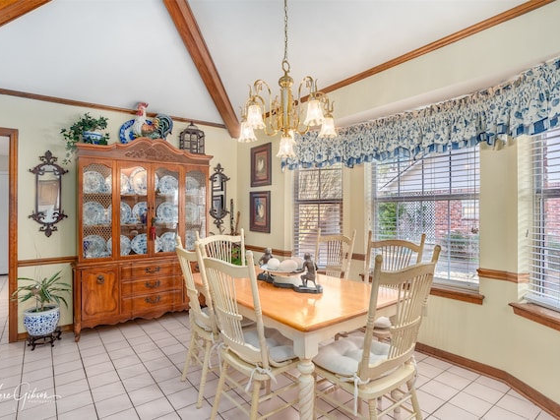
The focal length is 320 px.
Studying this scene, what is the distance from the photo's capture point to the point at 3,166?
6321 mm

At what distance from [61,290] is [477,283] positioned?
4.09 metres

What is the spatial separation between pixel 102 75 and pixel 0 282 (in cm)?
475

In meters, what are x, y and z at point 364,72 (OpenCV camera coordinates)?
(0.79, -1.28, 3.03)

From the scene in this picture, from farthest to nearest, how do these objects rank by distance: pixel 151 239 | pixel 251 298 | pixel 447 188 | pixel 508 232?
pixel 151 239 > pixel 447 188 > pixel 508 232 > pixel 251 298

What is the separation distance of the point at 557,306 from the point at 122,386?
10.3ft

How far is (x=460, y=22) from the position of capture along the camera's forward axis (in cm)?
233

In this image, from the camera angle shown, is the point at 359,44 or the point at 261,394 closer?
the point at 261,394

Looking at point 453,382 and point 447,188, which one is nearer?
point 453,382

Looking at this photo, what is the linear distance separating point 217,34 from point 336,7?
4.19 feet

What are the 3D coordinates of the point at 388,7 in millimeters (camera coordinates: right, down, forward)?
(808, -1514, 2432)

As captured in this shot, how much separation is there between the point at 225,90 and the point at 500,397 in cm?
401

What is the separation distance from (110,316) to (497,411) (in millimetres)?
3467

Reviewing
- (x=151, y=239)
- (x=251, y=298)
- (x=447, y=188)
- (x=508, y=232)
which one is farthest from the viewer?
(x=151, y=239)

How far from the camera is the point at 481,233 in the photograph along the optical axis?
2661 mm

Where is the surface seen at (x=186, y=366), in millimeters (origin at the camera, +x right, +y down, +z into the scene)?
(-726, 1213, 2514)

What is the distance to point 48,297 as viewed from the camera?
10.4ft

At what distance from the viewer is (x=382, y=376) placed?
172cm

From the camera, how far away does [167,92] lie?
12.7 ft

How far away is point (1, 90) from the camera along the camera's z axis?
3168 millimetres

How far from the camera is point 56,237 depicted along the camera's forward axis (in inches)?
137

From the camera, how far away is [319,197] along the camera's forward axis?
391 centimetres

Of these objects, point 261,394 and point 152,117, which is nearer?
point 261,394
